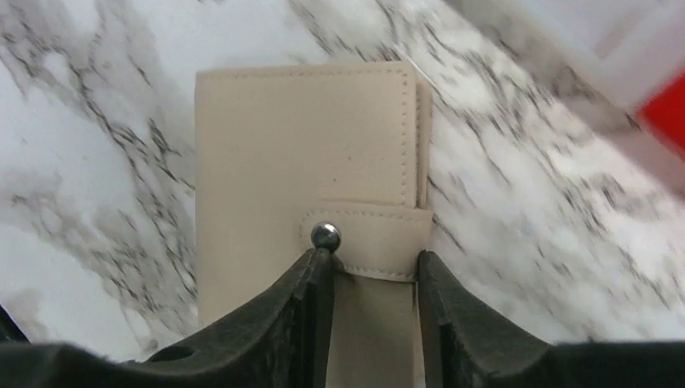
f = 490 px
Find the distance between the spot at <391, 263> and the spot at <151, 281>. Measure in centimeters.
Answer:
Close to 9.7 cm.
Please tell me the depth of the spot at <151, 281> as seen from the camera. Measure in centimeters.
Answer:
It's roughly 19.1 cm from the lens.
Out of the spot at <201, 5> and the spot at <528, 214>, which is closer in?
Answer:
The spot at <528, 214>, by the look of it.
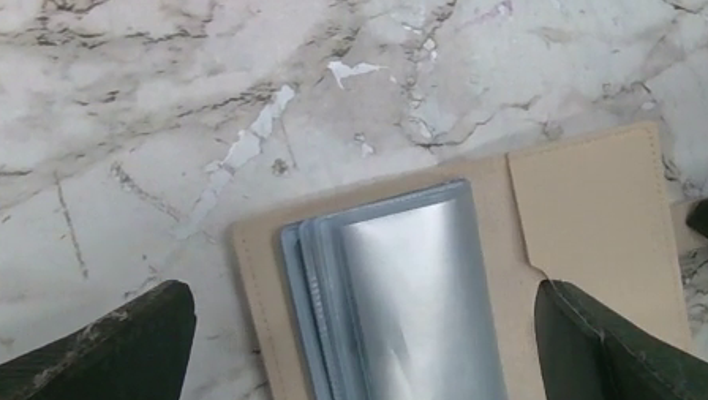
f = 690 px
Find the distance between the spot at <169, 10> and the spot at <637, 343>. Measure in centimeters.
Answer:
Close to 16.9 cm.
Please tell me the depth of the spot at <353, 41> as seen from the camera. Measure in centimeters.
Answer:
It's roughly 23.2 cm from the lens.
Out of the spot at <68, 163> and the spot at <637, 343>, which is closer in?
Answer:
The spot at <637, 343>, by the look of it.
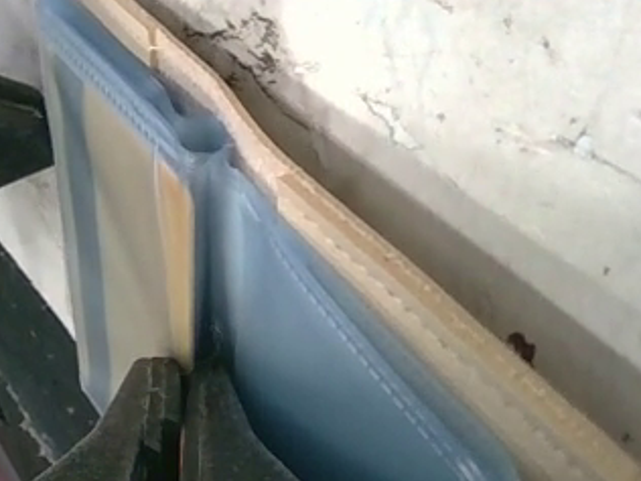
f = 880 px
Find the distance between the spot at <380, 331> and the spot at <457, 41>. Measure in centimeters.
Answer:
Close to 3.4 cm.
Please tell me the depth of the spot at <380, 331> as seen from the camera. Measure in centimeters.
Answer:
It's roughly 10.5 cm from the lens.
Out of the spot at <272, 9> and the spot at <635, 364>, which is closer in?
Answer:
The spot at <635, 364>, by the look of it.
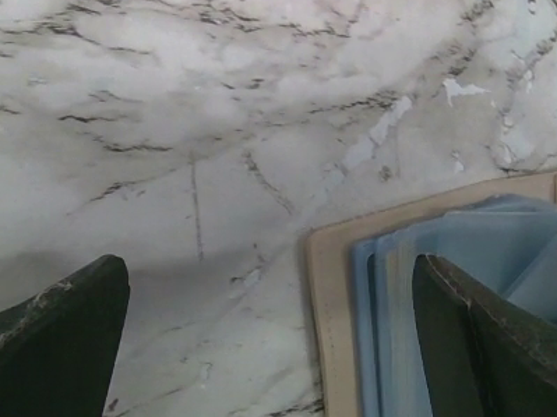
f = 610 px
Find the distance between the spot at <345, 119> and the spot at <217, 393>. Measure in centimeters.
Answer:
Close to 9.5 cm.
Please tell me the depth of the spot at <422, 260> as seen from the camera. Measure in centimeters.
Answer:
It's roughly 14.0 cm from the lens.
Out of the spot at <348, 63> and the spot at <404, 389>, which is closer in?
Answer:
The spot at <348, 63>, by the look of it.
